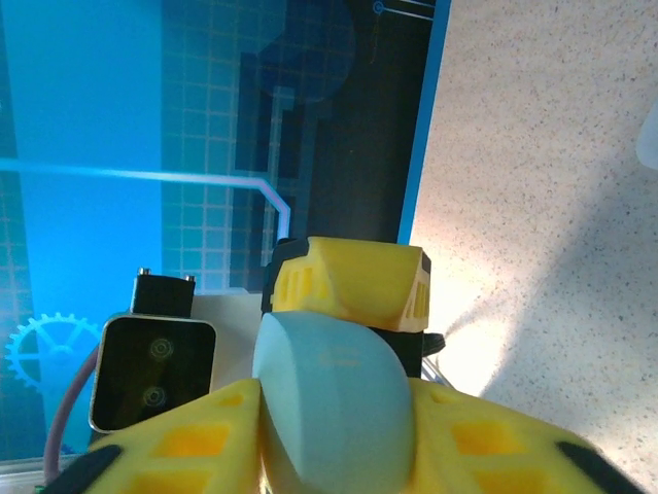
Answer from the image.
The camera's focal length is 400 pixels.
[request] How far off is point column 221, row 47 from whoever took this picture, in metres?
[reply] Close to 0.596 m.
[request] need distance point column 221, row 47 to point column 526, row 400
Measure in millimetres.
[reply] Looks like 611 mm.
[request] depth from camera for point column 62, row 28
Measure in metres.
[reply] It's roughly 0.540 m from the lens.
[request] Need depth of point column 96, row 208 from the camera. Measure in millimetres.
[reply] The camera is 615 mm from point column 96, row 208.
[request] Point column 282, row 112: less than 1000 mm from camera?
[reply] yes
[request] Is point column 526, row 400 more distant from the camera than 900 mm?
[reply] no
